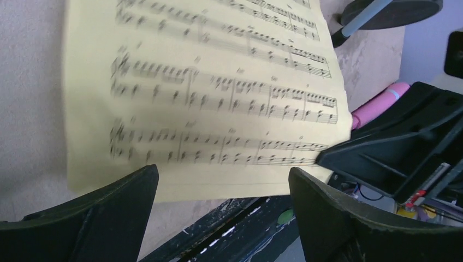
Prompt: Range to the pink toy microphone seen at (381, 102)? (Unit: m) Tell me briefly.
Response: 0.468 m or so.

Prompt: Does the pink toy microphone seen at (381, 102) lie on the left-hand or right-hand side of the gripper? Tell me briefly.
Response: Easy: right.

